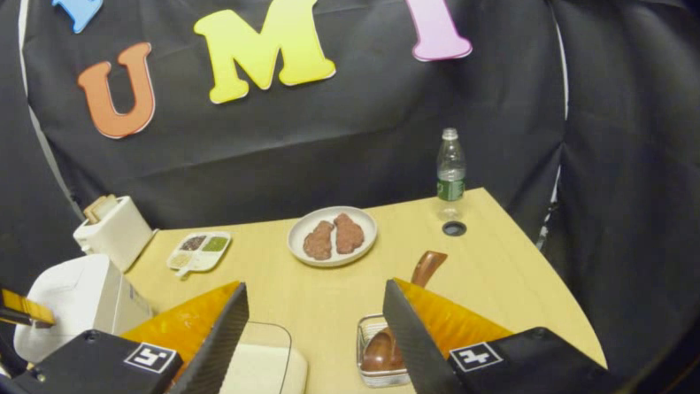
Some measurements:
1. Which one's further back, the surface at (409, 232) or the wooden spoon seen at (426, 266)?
The surface at (409, 232)
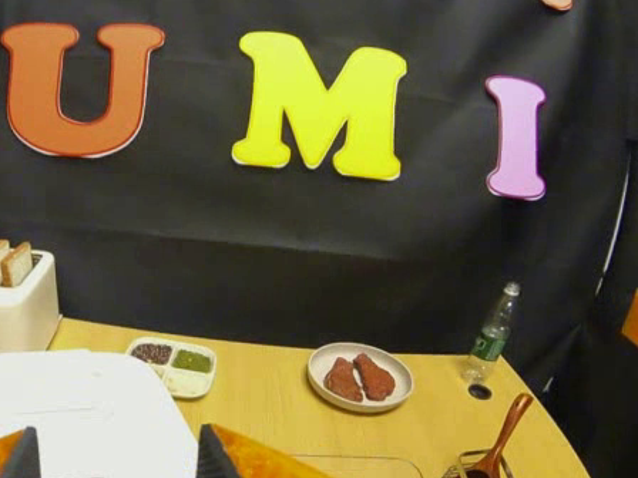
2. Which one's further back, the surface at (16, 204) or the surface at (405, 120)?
The surface at (405, 120)
